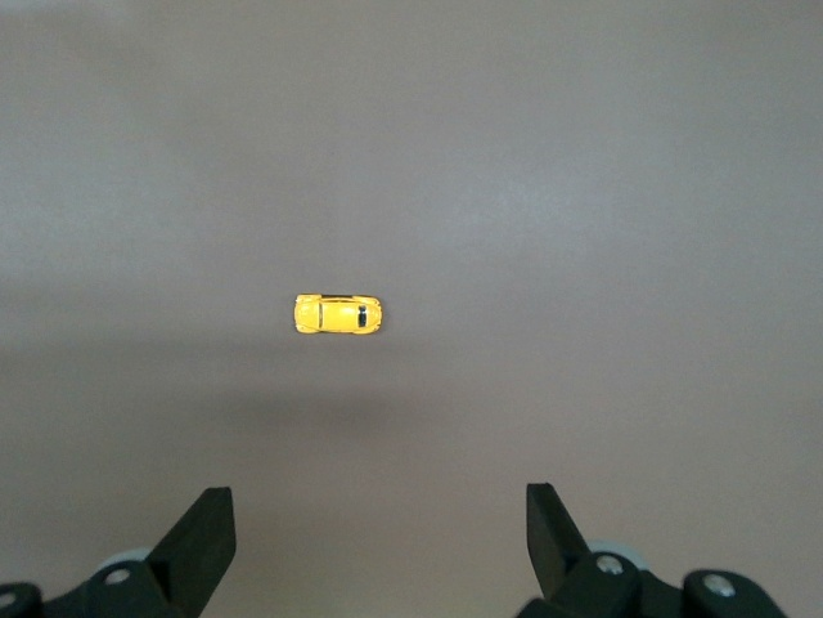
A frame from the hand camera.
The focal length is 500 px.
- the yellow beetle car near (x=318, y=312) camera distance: 576 mm
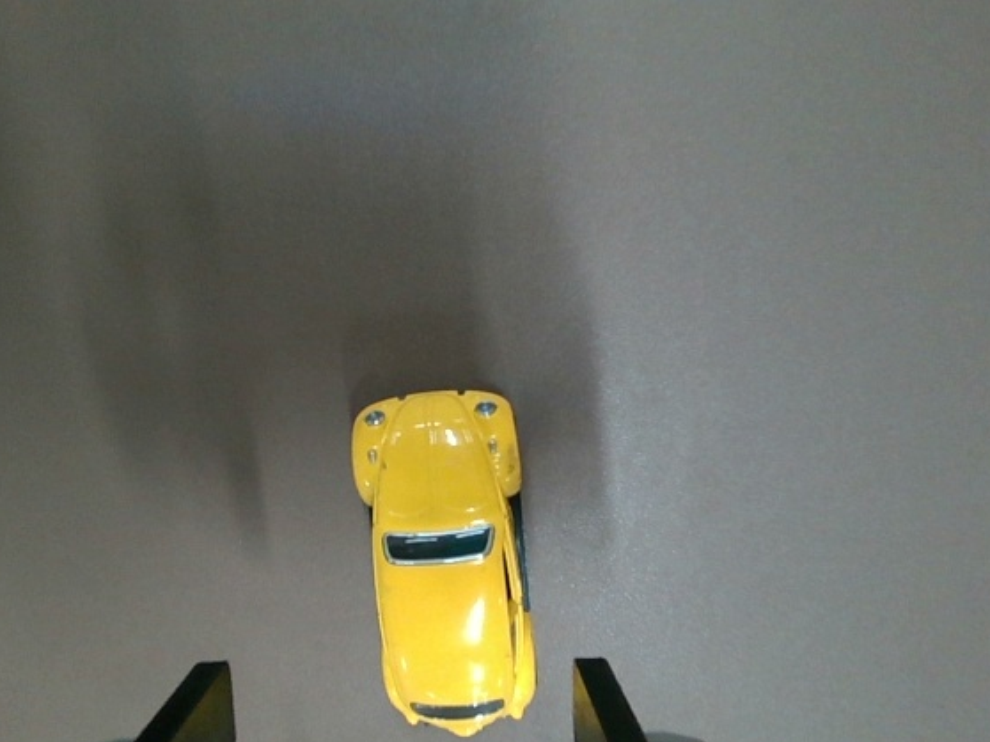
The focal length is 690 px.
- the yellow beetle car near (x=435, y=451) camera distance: 181 mm
